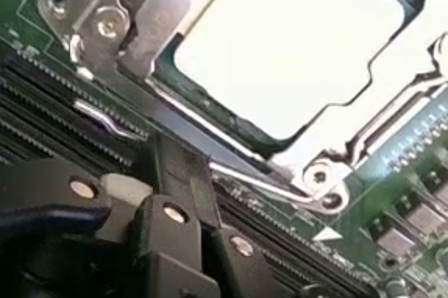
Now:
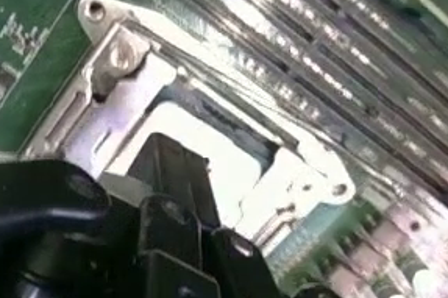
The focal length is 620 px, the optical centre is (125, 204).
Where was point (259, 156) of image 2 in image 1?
[403, 0]
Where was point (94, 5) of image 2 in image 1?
out of view
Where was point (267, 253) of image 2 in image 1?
[394, 132]
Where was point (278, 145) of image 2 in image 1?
out of view
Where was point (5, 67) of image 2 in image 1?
out of view
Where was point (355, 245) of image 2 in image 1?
out of view
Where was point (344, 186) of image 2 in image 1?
out of view
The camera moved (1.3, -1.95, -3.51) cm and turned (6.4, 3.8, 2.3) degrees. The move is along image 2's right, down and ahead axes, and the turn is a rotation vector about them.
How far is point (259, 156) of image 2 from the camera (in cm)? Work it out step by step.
Same point in image 1: (403, 0)
Lens distortion: small
Corrected for the turn = (403, 0) rotated by (-6.4, -3.8, -2.3) degrees = (341, 69)
Parallax in y = 69 - 156 = -87 px
Pixels from centre = 69 - 204 = -135 px
Depth = (focal length × move down - pixels from centre × move ahead) / parallax = (620 × (-1.95) - (-135) × (-3.51)) / (-87) = (-1209 - 473.85) / (-87) = -1682.85 / (-87) = 19.3 cm
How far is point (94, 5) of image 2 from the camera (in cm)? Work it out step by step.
Same point in image 1: out of view, so can't triangulate
Estimated depth ≈ 17.1 cm
